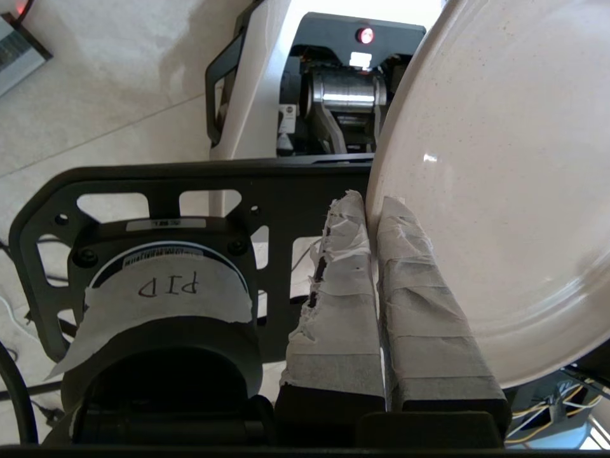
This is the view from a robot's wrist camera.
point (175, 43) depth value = 0.930 metres
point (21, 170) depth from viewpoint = 1.003 metres
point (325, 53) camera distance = 0.794 metres
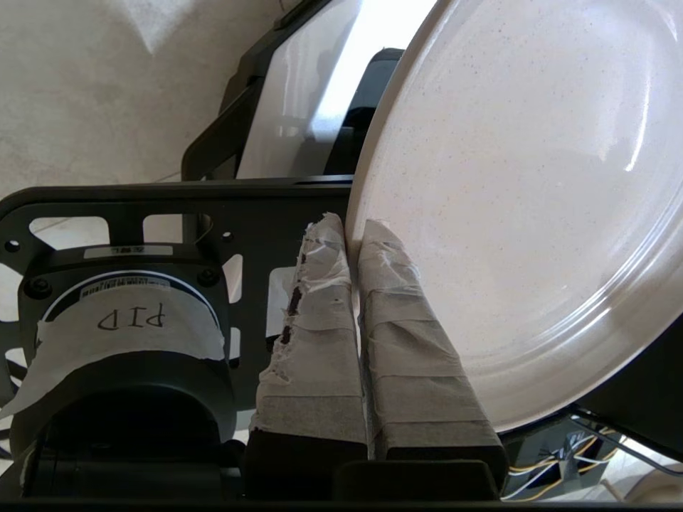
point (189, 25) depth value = 0.572 metres
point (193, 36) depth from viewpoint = 0.579 metres
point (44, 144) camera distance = 0.575 metres
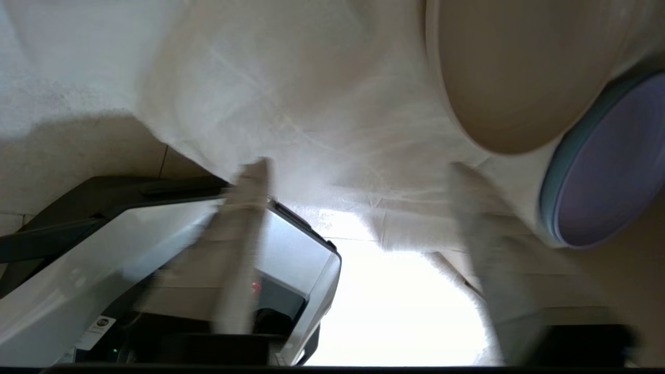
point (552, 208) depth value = 0.341 metres
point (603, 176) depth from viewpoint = 0.391 metres
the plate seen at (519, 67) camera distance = 0.254 metres
